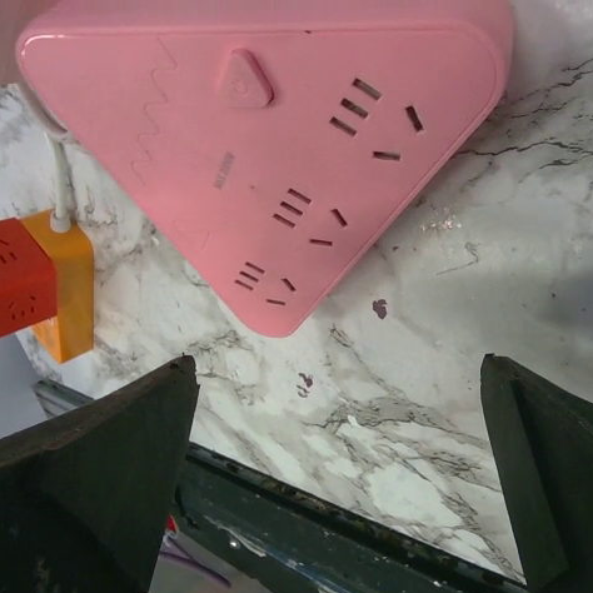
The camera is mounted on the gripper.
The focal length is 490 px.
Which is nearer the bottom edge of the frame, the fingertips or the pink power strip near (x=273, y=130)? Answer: The fingertips are nearer the bottom of the frame than the pink power strip near (x=273, y=130).
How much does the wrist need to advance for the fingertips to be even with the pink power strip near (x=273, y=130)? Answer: I'd say 1.7in.
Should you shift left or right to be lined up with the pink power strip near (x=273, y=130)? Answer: Left, that's it.
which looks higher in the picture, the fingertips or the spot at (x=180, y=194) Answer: In the picture, the spot at (x=180, y=194) appears higher than the fingertips.
